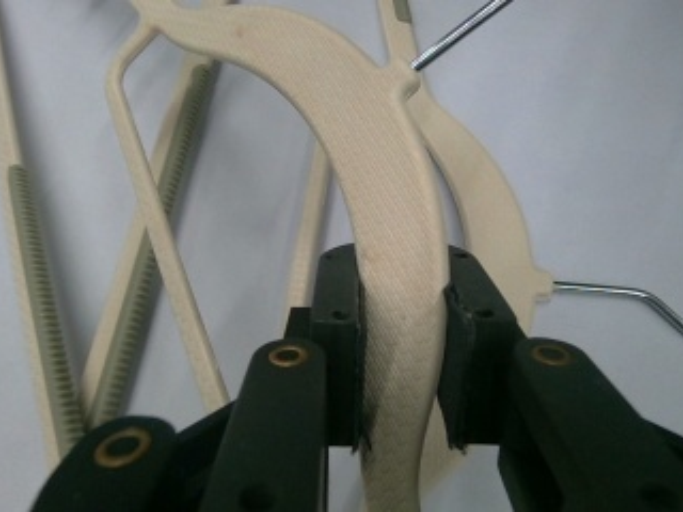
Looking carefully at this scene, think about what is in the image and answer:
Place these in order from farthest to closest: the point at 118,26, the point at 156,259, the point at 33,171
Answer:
the point at 118,26 > the point at 33,171 > the point at 156,259

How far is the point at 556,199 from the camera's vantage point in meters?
0.14

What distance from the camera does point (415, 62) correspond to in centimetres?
16.6

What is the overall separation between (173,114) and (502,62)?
11.9 cm

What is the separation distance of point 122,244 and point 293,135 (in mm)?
68

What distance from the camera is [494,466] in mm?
118

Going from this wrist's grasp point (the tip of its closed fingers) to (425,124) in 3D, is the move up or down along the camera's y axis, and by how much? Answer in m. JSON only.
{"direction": "up", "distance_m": 0.050}

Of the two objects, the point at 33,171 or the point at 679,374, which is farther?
the point at 33,171

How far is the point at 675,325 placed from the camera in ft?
0.41

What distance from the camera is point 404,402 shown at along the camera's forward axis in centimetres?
8.1

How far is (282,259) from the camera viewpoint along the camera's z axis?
0.478 ft

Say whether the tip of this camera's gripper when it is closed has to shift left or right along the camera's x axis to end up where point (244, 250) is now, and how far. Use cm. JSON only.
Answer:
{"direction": "left", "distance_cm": 4.2}

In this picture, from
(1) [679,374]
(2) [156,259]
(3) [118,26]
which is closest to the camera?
(1) [679,374]

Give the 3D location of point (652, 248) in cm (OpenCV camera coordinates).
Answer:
(9.2, -0.2, 13.5)

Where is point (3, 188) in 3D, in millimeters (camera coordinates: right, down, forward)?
(-123, -24, 167)

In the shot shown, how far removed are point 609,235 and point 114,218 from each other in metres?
0.16

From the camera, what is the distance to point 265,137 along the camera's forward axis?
0.534ft

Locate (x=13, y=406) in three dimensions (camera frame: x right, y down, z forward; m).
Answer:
(-0.098, 0.045, 0.138)

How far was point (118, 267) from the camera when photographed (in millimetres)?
148

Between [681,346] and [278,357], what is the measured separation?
0.12 m

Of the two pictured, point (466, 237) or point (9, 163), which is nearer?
point (466, 237)

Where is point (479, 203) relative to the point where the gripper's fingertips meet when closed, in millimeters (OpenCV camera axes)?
(31, -23, 31)

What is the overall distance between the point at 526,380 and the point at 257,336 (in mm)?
91

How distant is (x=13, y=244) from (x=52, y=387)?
0.05 m

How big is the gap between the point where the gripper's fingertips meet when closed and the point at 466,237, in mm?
41

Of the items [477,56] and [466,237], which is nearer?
[466,237]

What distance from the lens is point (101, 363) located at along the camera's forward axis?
0.14 metres
